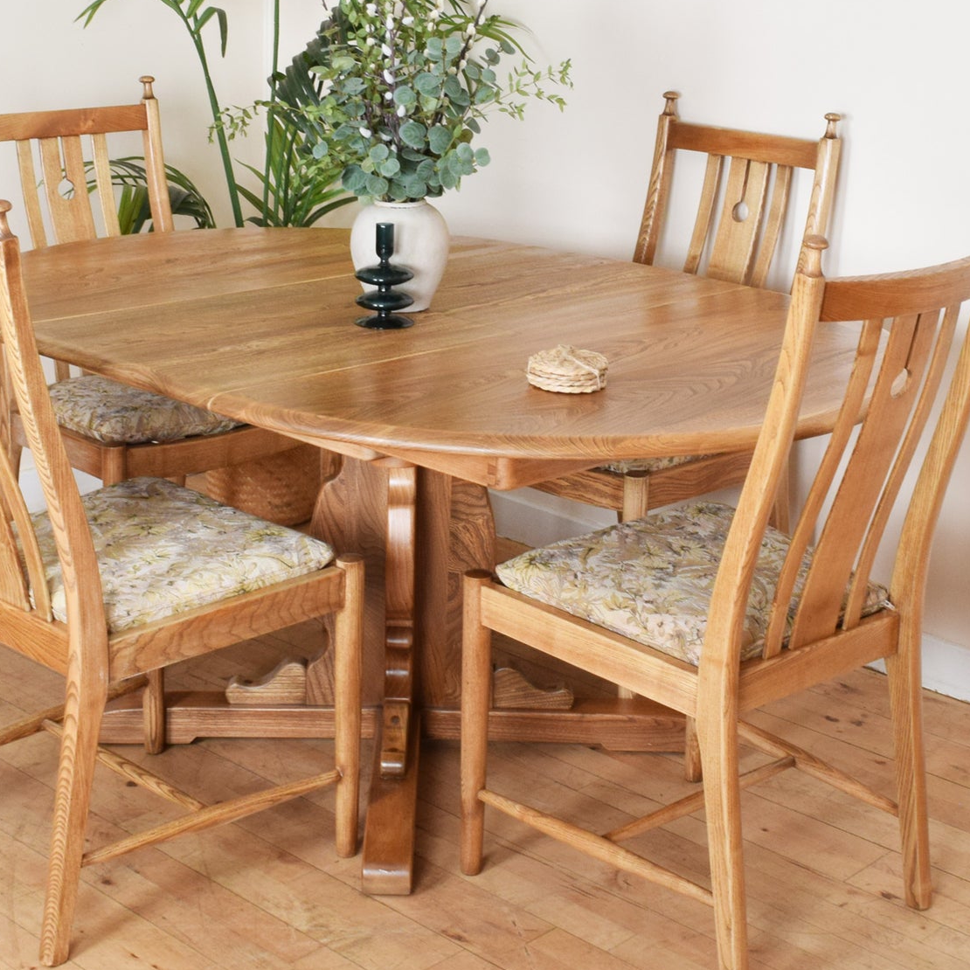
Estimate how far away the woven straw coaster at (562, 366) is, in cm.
190.6
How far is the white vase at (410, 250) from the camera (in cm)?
224.8
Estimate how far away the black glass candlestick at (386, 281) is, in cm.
221.3
